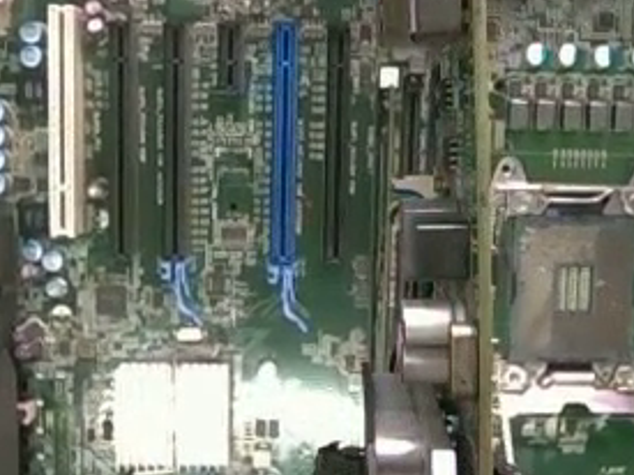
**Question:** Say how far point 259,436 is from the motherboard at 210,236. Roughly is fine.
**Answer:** The Euclidean distance from point 259,436 to the motherboard at 210,236 measures 8 cm.

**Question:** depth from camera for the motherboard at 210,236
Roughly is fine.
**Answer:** The motherboard at 210,236 sits 36 cm from the camera.

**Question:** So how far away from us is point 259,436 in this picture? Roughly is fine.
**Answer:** Measured from the camera, point 259,436 is 37 cm away.

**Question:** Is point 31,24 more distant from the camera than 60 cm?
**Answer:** no

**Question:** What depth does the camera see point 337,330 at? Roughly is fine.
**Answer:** The photo places point 337,330 at a depth of 36 cm.

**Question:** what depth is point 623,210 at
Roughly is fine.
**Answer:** Measured from the camera, point 623,210 is 35 cm away.

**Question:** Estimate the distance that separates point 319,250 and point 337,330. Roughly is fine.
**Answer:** A string stretched from point 319,250 to point 337,330 would measure 3 cm.

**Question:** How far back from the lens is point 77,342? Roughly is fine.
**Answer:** The photo places point 77,342 at a depth of 36 cm.

